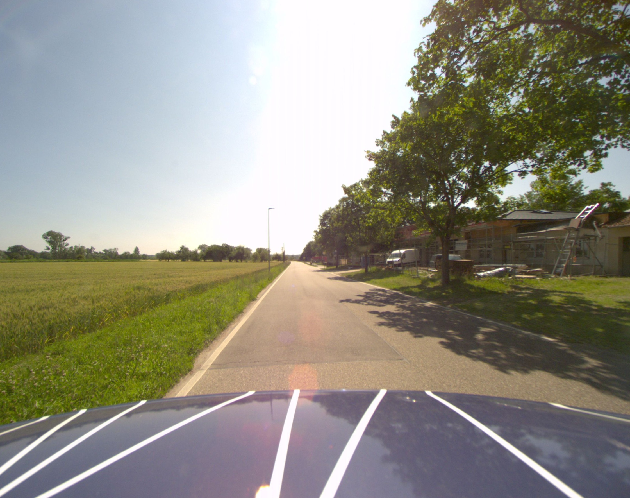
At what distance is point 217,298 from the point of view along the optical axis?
9624 millimetres

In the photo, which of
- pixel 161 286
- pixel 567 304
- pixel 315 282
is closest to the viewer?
pixel 567 304

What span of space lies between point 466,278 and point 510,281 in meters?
2.03

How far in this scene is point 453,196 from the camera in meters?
12.1

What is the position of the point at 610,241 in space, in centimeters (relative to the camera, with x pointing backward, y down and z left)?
(-1849, -45, -1949)

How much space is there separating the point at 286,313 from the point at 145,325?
12.6ft

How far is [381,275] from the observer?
817 inches

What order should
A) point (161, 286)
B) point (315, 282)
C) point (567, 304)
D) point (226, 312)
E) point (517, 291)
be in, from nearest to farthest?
1. point (226, 312)
2. point (567, 304)
3. point (161, 286)
4. point (517, 291)
5. point (315, 282)

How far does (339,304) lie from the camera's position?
913 centimetres

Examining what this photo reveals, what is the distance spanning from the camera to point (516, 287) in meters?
12.1

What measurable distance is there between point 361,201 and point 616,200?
5600 cm

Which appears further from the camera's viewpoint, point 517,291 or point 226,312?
point 517,291

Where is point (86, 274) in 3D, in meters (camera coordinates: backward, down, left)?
(-21.54, 2.32, 20.71)

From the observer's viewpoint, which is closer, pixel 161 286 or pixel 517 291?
pixel 161 286

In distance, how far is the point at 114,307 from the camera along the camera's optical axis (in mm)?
6349

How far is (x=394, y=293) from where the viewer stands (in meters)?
12.4

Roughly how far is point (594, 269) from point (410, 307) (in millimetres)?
19286

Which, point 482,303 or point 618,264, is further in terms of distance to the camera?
point 618,264

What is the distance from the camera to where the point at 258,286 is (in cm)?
1464

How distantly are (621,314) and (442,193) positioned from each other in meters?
6.73

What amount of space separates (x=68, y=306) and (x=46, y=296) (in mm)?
3571

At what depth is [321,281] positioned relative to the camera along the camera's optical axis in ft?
59.0

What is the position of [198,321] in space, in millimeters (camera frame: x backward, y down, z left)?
(-5938, 1759, 2853)
